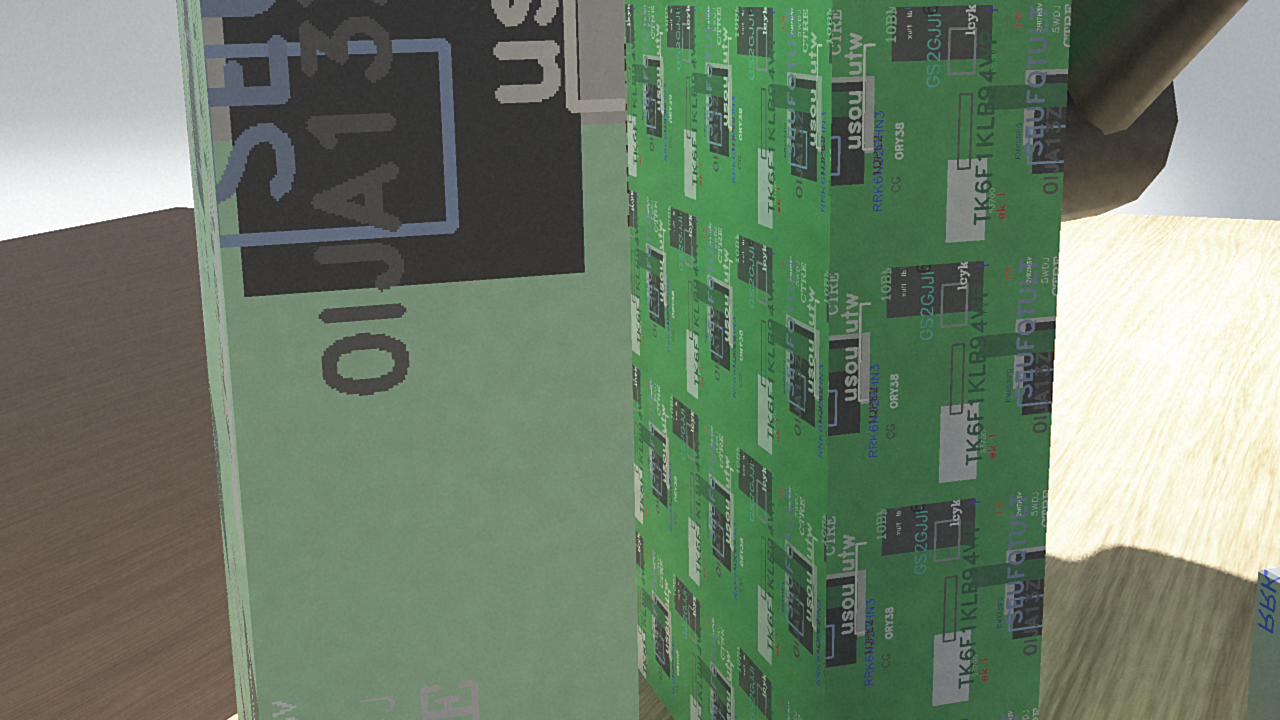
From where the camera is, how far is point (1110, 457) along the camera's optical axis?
2.274 ft

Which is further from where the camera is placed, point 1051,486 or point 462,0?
point 1051,486

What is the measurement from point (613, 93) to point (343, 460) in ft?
0.194

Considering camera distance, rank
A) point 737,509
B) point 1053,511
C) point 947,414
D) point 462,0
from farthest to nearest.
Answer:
point 1053,511, point 737,509, point 947,414, point 462,0

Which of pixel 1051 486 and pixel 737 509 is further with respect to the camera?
pixel 1051 486

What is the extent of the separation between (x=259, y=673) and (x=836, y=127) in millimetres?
164

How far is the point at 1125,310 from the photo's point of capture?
3.276ft

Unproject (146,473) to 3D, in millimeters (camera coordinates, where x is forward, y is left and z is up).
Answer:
(2872, 917, -211)

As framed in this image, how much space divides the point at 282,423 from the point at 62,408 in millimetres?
3362

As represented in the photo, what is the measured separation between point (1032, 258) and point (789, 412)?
0.062 m

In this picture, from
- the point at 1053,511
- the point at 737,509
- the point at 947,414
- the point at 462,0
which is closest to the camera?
the point at 462,0

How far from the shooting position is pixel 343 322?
0.197 m

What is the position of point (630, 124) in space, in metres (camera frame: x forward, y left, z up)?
(0.443, 0.003, 0.068)

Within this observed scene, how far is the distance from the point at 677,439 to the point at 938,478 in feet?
0.349

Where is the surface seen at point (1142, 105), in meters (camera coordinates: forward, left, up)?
(0.556, -0.181, 0.091)

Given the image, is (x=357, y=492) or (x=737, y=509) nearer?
(x=357, y=492)

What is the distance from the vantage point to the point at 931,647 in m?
0.343

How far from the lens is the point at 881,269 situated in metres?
0.319

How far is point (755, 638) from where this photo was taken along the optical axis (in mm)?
378

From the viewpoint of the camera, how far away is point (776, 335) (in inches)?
13.67

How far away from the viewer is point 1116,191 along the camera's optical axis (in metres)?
0.590

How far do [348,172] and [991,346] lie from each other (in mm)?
178

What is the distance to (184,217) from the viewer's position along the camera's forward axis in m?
6.163
